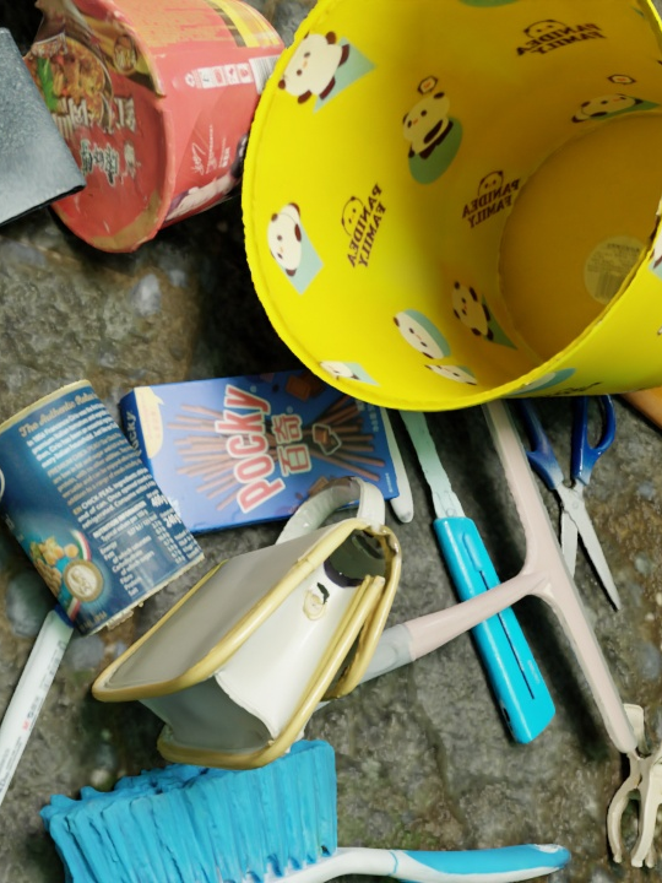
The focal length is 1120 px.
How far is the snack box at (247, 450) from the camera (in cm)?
65.3
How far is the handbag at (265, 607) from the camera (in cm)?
55.9
